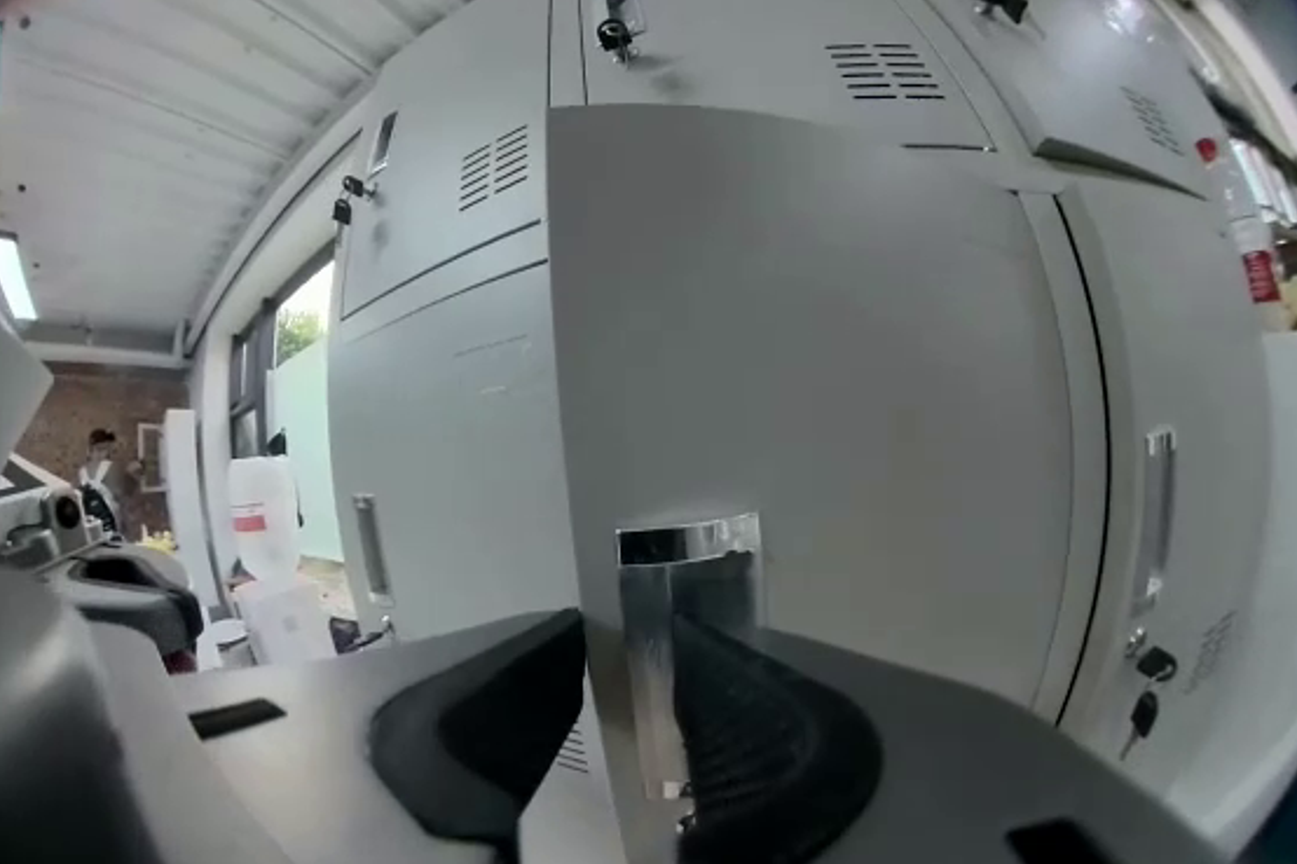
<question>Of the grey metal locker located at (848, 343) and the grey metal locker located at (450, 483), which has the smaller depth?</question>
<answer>The grey metal locker located at (848, 343).</answer>
